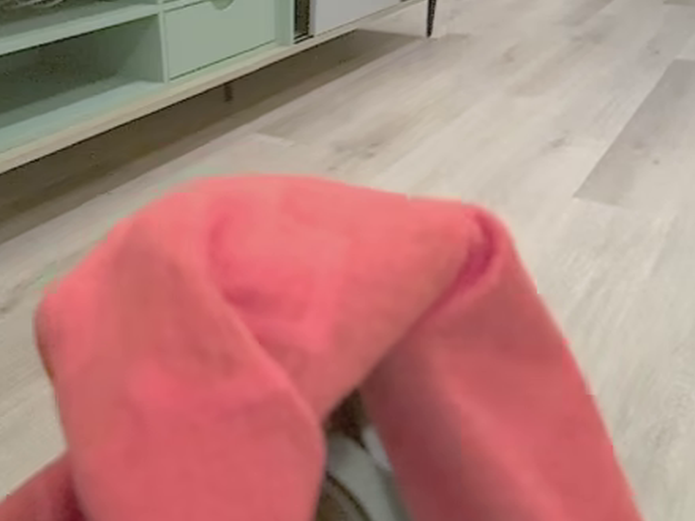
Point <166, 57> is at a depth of 61.2 inches.
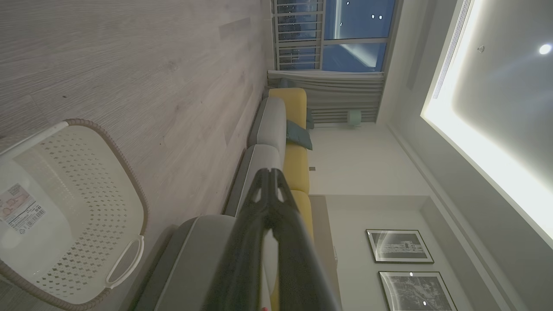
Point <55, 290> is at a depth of 13.8 inches.
